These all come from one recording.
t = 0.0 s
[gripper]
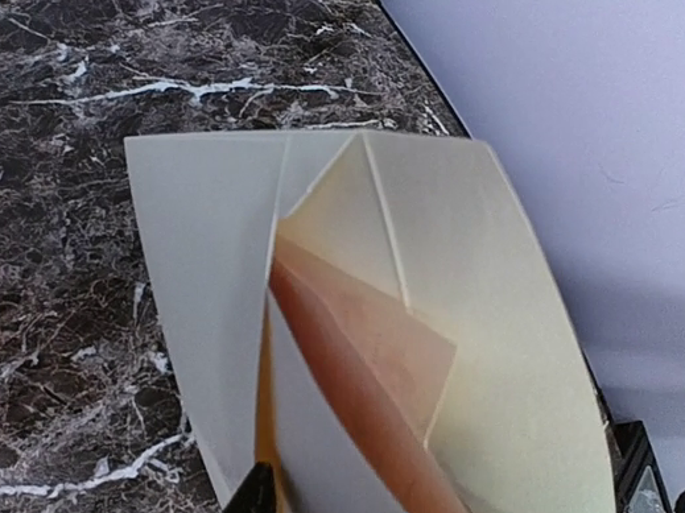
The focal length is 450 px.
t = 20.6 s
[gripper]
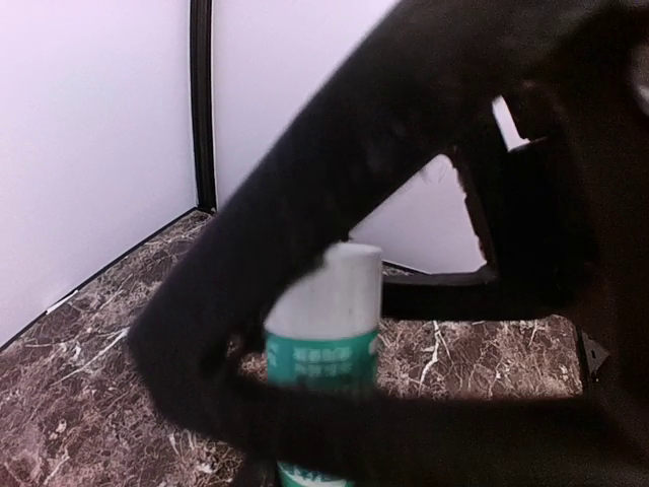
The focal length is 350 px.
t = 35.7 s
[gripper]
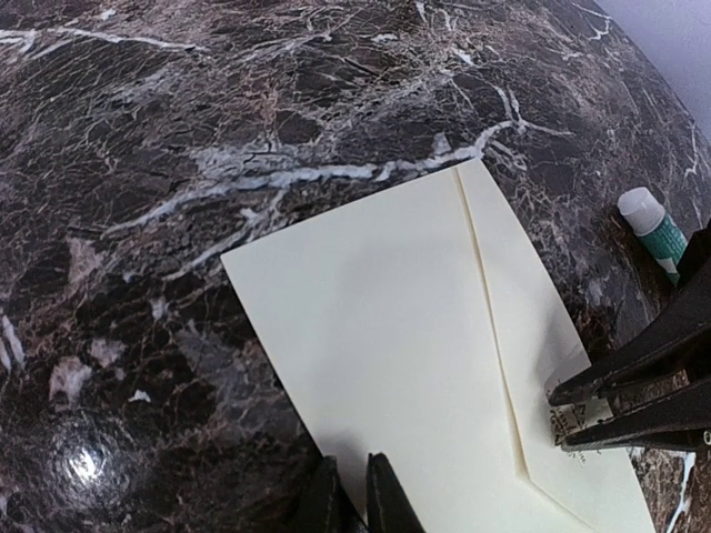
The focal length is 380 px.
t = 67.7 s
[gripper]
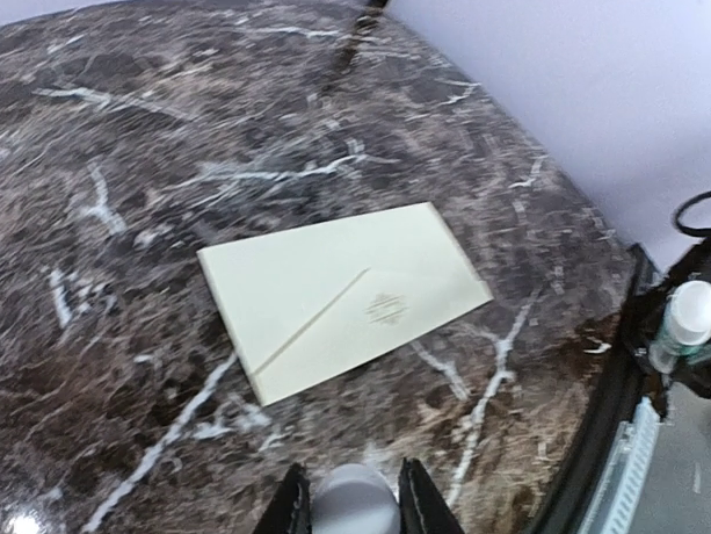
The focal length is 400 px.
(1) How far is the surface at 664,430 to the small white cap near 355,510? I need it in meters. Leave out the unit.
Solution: 0.500
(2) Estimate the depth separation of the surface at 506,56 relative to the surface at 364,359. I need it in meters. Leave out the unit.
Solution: 0.381
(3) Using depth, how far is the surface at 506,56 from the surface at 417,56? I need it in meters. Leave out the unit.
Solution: 0.198
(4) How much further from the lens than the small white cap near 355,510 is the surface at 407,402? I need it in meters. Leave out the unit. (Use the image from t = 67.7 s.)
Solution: 0.174
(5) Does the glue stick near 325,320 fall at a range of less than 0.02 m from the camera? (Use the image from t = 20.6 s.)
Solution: no
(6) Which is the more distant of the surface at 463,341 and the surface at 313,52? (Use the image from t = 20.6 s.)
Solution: surface at 313,52
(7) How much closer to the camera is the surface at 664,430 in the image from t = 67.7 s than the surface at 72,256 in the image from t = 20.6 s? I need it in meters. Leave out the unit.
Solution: 0.082
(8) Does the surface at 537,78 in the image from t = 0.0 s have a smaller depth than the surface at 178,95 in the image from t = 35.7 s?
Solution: no
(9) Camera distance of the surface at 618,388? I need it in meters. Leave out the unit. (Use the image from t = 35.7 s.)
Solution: 0.097
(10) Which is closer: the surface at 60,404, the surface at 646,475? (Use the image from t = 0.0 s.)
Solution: surface at 60,404
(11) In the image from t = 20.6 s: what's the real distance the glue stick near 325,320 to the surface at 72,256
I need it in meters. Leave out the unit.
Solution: 0.543
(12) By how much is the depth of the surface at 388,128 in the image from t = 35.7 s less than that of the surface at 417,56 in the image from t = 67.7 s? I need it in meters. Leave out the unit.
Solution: 0.442
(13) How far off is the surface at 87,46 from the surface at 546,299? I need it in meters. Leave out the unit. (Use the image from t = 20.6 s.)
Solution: 0.563
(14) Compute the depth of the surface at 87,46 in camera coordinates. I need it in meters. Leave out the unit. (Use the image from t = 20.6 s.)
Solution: 0.363
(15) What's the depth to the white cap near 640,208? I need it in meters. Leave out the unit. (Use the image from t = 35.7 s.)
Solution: 0.159
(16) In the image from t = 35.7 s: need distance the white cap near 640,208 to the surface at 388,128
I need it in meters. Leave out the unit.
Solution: 0.143
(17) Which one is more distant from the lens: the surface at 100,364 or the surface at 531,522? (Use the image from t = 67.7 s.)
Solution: surface at 531,522
